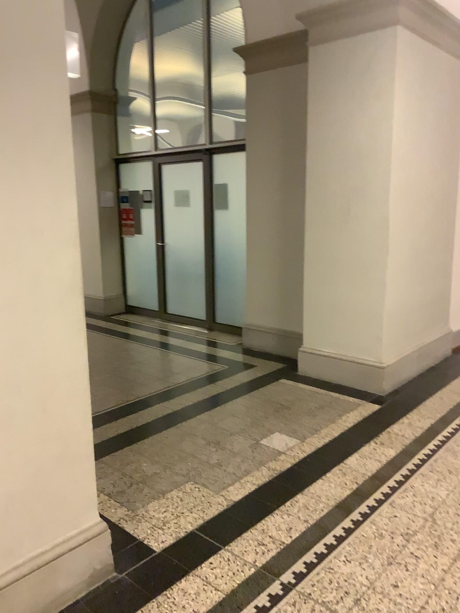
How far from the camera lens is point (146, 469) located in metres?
2.95

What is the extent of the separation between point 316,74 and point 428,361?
8.86 ft

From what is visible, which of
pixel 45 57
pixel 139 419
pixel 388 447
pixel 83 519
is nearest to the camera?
pixel 45 57

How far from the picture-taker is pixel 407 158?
393 cm

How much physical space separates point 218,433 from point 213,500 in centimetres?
80

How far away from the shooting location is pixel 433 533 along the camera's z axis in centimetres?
238

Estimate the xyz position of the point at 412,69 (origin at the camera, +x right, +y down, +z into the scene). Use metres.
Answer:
(1.37, -1.73, 3.82)

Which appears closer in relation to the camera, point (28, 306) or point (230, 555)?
point (28, 306)

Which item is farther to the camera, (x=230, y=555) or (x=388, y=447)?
(x=388, y=447)

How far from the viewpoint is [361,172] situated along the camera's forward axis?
400cm

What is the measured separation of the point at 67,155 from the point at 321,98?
2938 millimetres

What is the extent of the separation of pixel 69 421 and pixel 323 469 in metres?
1.62

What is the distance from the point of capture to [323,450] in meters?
3.19

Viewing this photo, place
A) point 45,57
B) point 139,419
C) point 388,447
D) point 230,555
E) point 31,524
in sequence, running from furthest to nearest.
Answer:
point 139,419, point 388,447, point 230,555, point 31,524, point 45,57

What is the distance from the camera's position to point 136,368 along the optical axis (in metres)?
4.72

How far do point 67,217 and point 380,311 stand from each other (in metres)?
2.82

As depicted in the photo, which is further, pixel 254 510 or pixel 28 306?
pixel 254 510

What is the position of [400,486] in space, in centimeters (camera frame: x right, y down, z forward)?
(93, 101, 277)

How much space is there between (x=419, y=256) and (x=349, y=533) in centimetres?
266

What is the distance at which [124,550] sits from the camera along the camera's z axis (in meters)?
2.26

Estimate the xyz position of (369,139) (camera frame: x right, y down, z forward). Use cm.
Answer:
(108, -124, 392)

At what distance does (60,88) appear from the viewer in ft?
5.69

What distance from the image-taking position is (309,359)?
14.9 ft
